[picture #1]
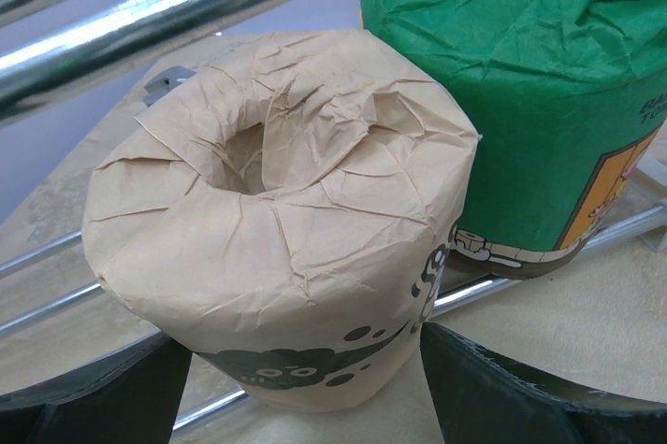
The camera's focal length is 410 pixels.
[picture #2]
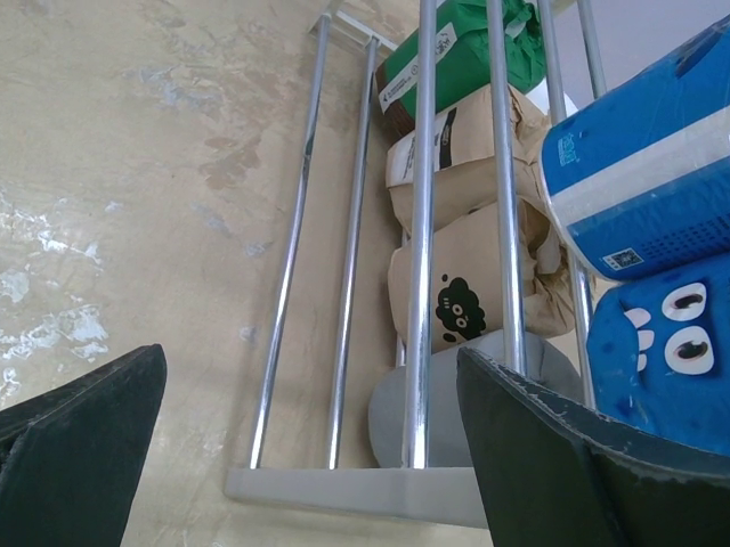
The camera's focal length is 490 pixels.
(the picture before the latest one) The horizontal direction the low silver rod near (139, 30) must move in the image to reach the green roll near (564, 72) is right.
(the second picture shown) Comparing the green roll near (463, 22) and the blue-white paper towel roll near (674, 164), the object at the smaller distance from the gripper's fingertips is the blue-white paper towel roll.
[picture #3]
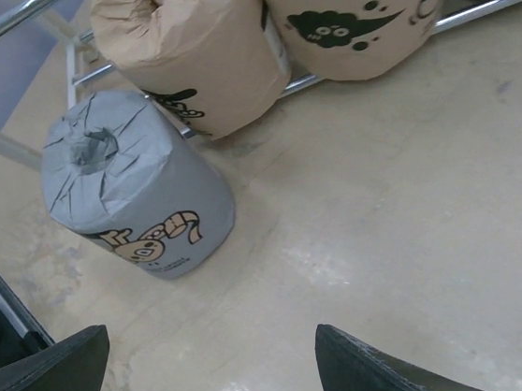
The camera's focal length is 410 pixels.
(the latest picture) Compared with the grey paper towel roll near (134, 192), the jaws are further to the right in the image.
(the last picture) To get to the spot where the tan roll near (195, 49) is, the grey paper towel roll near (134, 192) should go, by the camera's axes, 35 mm right, 81 mm up and 3 mm back.
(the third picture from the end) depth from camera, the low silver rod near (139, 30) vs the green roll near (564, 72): closer
